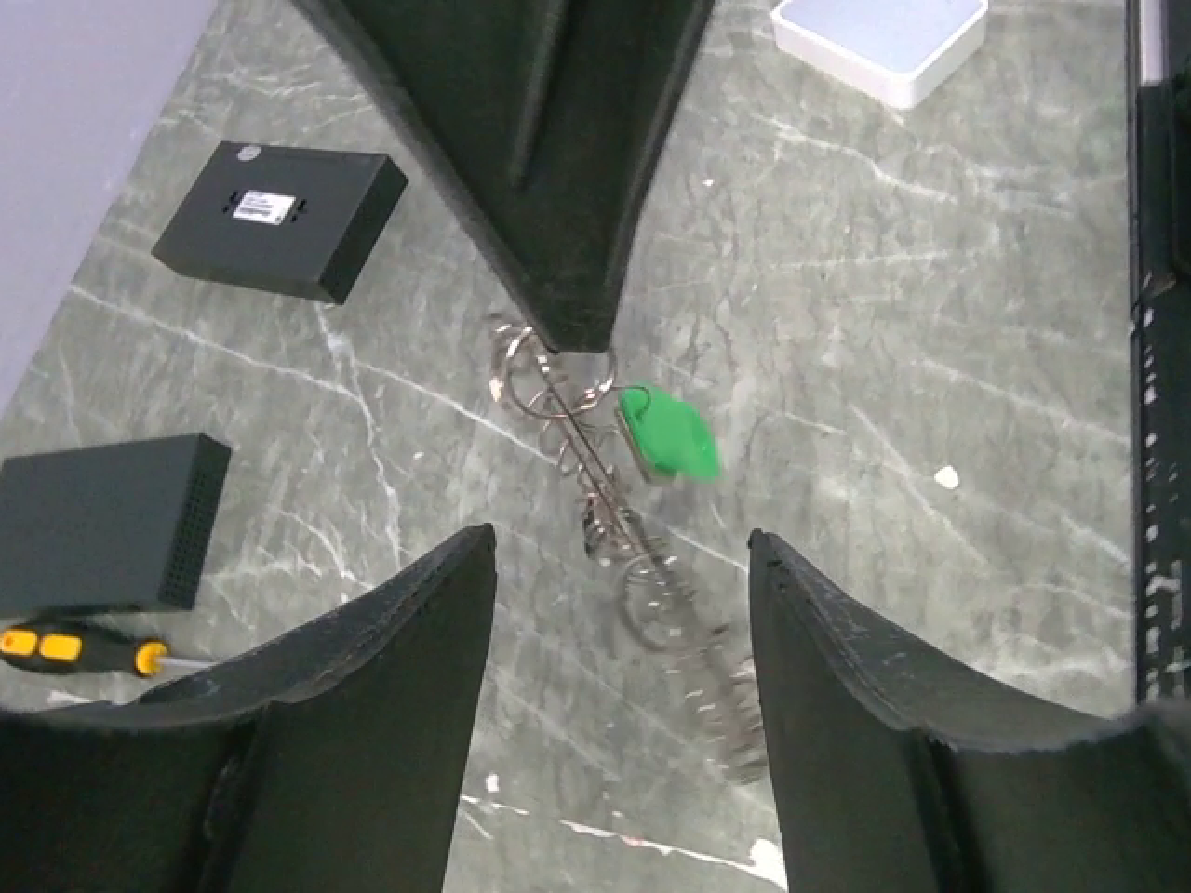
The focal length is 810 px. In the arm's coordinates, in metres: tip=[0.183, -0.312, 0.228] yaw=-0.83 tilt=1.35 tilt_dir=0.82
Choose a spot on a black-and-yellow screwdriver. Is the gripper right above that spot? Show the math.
Black-and-yellow screwdriver: pixel (43, 646)
Where the gripper would land: (798, 709)
Offset right in the picture ≈ -0.401 m
Offset up in the picture ≈ 0.039 m
Picture right, in the arm's axes = (cos(yaw), sin(yaw)) = (cos(-0.83), sin(-0.83)) = (0.675, -0.738)
Picture up, in the arm's axes = (-sin(yaw), cos(yaw)) = (0.738, 0.675)
Move = offset right · picture right + offset up · picture up = -0.401 · (0.675, -0.738) + 0.039 · (0.738, 0.675) = (-0.242, 0.322) m
Target = tip + move = (0.183, -0.312) + (-0.242, 0.322) = (-0.059, 0.010) m
Length of the move = √((-0.242)² + 0.322²) = 0.403 m
Lined up (within 0.02 m)? 0.403 ≥ 0.02, so no
